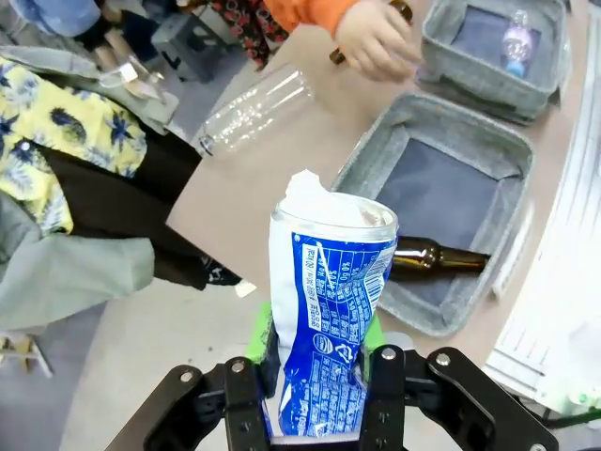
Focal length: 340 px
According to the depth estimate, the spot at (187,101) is 2067 millimetres from the camera.
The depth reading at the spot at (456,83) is 450 millimetres.
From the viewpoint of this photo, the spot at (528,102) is 398 millimetres away.
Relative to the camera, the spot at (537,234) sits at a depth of 410 millimetres.
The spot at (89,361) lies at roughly 1884 millimetres from the camera.
